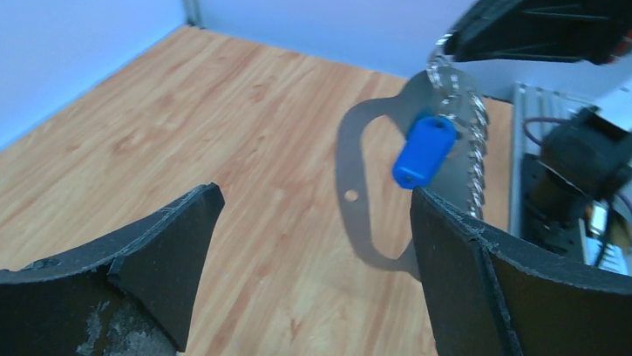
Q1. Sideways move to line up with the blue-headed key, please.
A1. 6.2 cm to the right

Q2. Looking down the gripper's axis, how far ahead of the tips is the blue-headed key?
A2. approximately 4.8 cm

